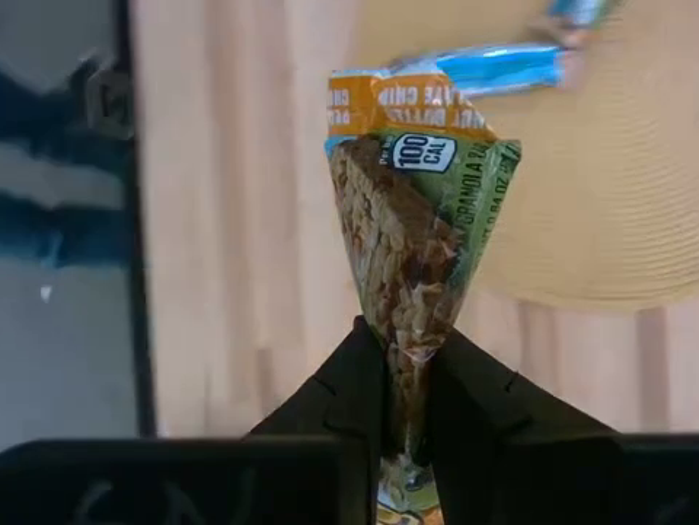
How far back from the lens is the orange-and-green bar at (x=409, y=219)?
The orange-and-green bar at (x=409, y=219) sits about 3.3 inches away.
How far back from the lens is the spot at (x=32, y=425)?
The spot at (x=32, y=425) sits about 51.1 inches away.
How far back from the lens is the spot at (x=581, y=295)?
The spot at (x=581, y=295) sits about 13.2 inches away.
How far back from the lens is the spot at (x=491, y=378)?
The spot at (x=491, y=378) sits about 2.9 inches away.
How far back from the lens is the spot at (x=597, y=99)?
The spot at (x=597, y=99) sits about 12.9 inches away.
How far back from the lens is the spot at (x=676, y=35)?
The spot at (x=676, y=35) sits about 12.4 inches away.
